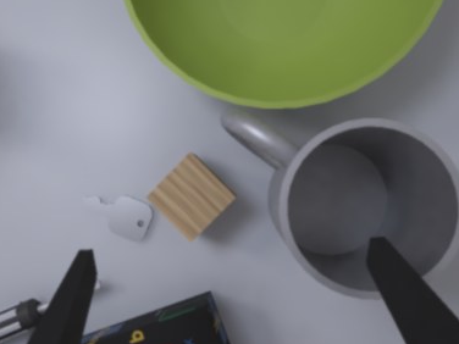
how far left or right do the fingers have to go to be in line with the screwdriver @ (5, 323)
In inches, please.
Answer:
That's 4.7 inches left.
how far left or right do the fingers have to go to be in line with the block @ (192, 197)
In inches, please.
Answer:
That's 0.5 inches left.
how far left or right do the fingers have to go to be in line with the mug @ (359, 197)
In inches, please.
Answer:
That's 3.0 inches right.
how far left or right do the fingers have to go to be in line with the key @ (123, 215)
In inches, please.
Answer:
That's 2.1 inches left.
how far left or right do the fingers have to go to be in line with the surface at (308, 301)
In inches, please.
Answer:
That's 2.0 inches right.
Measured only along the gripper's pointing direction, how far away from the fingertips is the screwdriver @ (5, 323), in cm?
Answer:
I'd say 5.7 centimetres.
